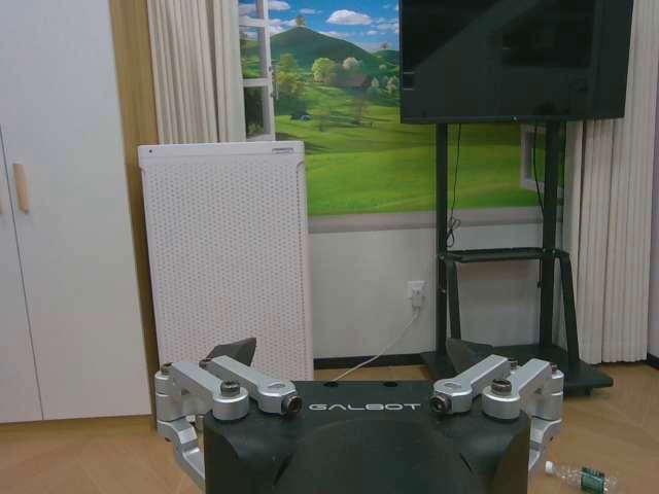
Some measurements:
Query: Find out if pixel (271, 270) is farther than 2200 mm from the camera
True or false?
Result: false
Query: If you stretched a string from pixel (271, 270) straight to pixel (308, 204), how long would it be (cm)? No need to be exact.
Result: around 58 cm
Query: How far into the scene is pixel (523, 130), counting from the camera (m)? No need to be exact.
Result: around 1.88 m
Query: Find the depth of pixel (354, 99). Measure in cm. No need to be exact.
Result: around 187 cm
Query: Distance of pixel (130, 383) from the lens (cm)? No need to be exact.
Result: around 151 cm
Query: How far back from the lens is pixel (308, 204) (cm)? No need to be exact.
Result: around 193 cm
